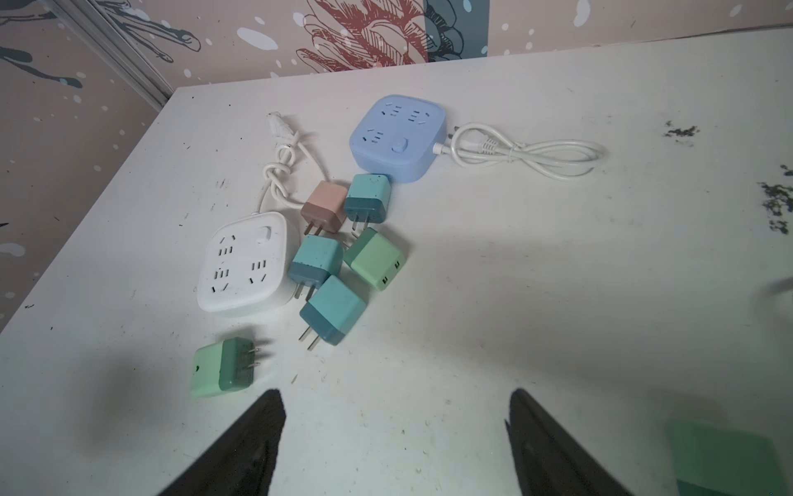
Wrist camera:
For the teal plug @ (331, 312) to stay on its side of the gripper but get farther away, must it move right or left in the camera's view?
left
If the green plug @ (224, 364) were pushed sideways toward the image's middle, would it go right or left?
right
